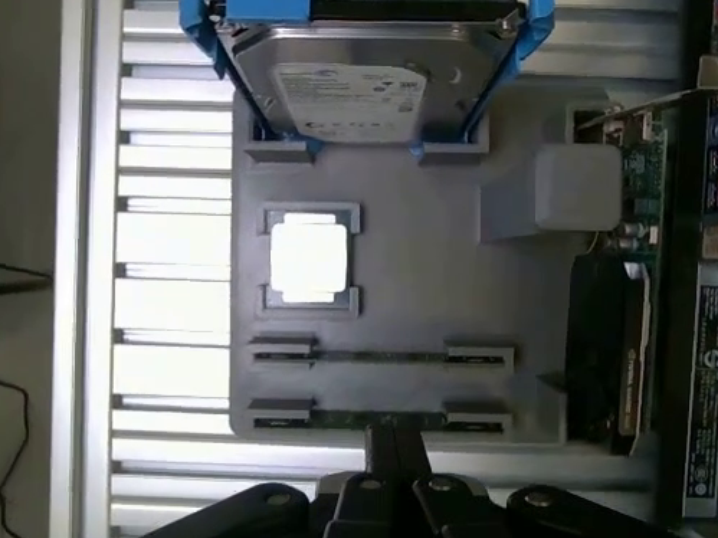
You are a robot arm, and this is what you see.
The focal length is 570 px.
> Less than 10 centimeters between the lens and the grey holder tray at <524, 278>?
no
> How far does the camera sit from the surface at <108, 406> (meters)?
The depth is 0.340 meters.
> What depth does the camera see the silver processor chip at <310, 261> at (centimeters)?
31.4 centimeters from the camera.
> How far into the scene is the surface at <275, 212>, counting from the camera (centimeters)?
I'd say 31.9 centimeters.
